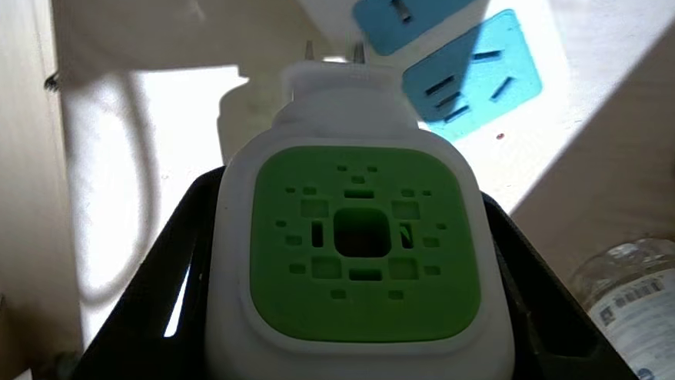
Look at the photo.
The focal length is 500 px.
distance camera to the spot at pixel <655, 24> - 18.9 cm.
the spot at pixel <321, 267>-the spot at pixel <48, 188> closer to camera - The spot at pixel <321, 267>.
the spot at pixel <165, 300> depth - 8.1 cm.
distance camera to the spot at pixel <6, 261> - 129.8 cm.
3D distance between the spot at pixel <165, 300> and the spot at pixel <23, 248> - 146.1 cm.
